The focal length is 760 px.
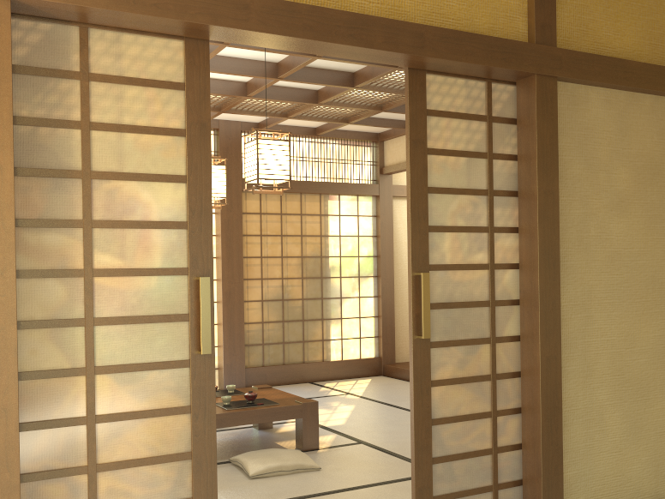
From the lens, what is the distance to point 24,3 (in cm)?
264

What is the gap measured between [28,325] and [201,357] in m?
0.64

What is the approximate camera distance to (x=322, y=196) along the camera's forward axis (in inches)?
360

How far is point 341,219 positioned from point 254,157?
463 cm

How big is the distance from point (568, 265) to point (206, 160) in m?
1.87

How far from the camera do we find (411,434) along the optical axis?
3.46 metres

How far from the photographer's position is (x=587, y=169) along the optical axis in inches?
151

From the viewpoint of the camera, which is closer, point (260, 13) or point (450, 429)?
point (260, 13)

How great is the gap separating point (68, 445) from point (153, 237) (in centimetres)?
82

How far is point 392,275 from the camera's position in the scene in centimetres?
944

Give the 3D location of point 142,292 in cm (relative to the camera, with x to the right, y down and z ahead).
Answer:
(-72, 17, 292)

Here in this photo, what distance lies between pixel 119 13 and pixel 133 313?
108 centimetres

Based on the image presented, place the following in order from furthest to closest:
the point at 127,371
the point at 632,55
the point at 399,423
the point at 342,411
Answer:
the point at 342,411 > the point at 399,423 > the point at 632,55 > the point at 127,371

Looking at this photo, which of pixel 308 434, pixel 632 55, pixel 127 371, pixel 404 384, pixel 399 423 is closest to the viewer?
pixel 127 371

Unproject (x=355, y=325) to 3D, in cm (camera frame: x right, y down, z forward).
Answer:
(28, 93, 928)

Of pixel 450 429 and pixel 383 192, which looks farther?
pixel 383 192

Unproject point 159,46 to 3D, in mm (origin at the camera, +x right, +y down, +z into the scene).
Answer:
(-663, -779, 2981)

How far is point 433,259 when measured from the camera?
139 inches

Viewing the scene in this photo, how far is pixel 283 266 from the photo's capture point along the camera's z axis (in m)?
8.87

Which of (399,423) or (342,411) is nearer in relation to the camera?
(399,423)

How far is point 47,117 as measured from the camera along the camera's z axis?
9.14 feet

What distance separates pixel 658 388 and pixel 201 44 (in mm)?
2928

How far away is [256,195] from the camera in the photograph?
8748 mm
